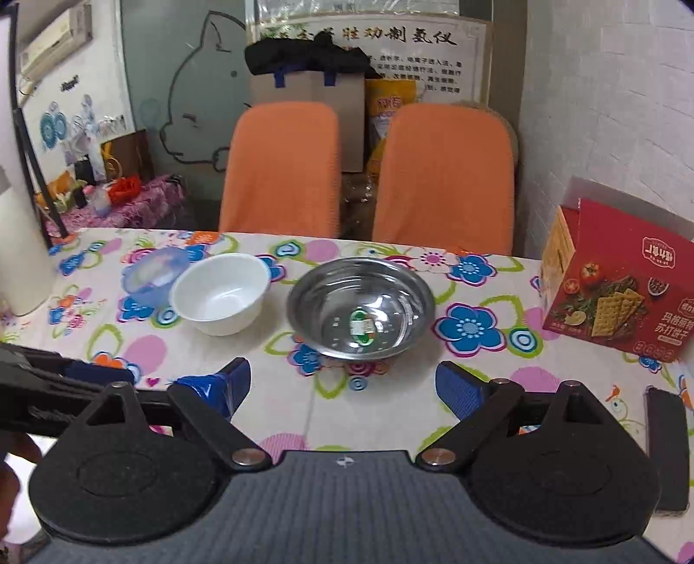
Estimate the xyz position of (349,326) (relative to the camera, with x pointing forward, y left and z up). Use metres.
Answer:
(0.329, -0.001, -0.043)

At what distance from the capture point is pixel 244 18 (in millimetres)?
972

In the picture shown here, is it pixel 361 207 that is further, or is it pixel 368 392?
pixel 361 207

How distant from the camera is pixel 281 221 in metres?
0.905

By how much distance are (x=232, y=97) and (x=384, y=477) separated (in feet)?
5.153

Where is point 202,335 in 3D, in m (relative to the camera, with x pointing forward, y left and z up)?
(0.338, 0.164, -0.058)

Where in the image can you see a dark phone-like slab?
(668,447)

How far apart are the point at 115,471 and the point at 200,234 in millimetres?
530

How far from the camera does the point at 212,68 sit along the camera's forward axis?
1144mm

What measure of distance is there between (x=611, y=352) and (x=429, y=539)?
40.1cm

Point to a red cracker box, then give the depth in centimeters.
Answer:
(620, 282), 25.0 centimeters

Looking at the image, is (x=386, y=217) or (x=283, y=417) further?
(x=386, y=217)

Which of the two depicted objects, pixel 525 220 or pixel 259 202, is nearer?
pixel 259 202

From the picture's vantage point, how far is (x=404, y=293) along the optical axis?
331 millimetres

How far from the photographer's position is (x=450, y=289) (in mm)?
391

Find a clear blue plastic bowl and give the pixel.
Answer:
[152,278]

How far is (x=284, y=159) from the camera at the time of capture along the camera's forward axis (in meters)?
0.831

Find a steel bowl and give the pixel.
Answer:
[361,307]

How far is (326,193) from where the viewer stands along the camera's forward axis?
819mm

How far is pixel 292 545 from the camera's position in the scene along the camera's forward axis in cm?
3.5

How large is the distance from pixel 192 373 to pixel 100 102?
6.723ft

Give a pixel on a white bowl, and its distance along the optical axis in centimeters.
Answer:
(220, 293), 38.4 centimeters
